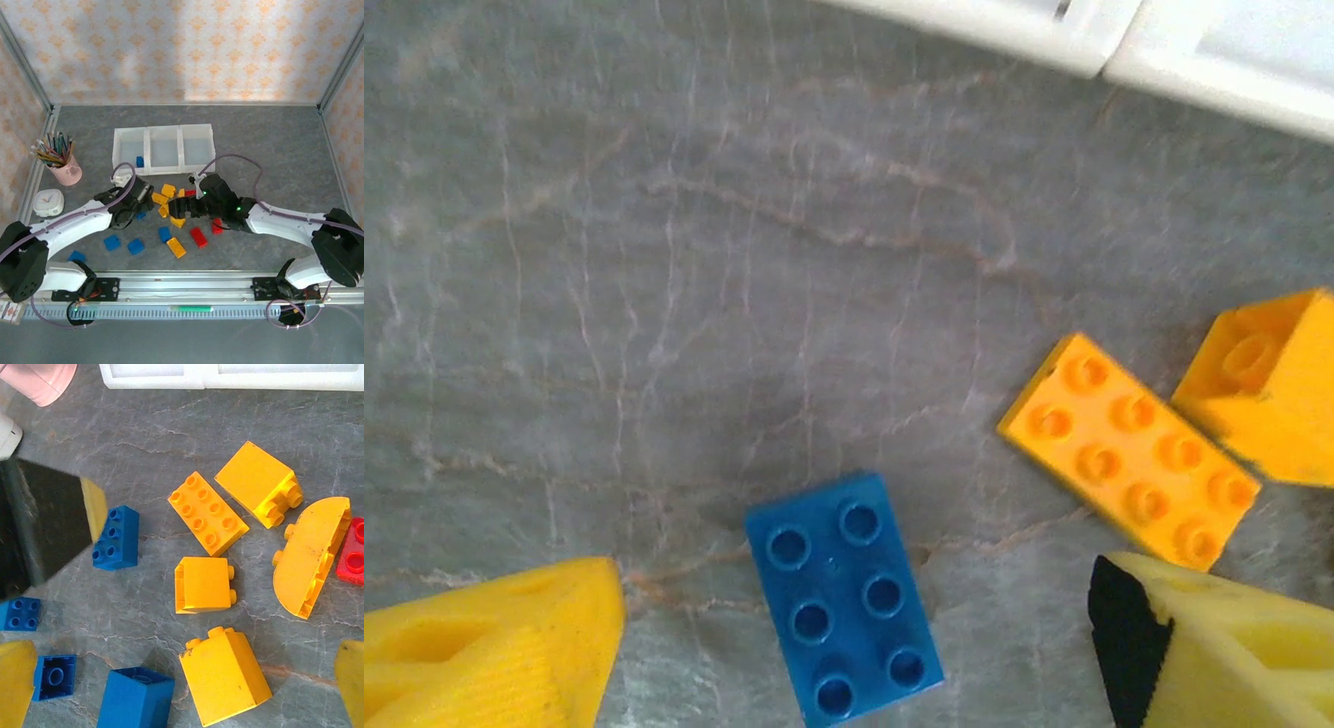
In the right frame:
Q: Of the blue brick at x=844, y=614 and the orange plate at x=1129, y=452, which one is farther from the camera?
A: the orange plate
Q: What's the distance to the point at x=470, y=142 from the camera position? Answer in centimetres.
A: That's 14.8 centimetres.
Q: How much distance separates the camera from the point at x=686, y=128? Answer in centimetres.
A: About 15.5 centimetres from the camera.
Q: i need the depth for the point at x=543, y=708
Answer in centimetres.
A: The depth is 7.5 centimetres.
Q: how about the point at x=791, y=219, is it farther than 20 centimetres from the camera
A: no
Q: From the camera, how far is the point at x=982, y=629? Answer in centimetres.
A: The camera is 15.1 centimetres from the point at x=982, y=629.
